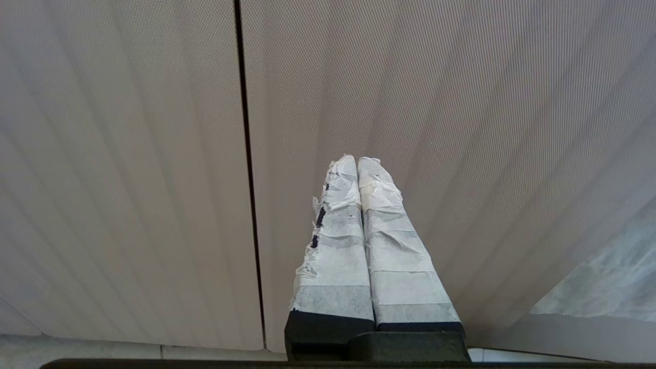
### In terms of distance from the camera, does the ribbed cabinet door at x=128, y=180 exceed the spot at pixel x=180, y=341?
Nope

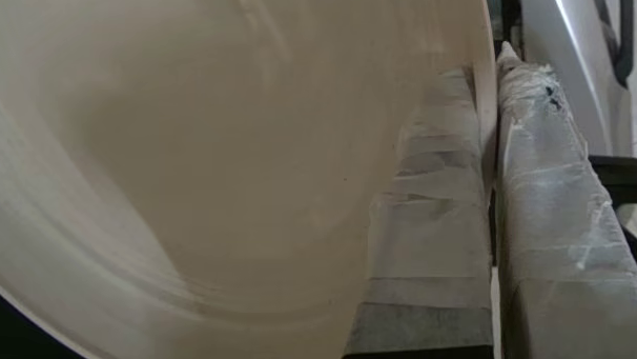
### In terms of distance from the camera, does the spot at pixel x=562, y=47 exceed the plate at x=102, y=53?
Yep

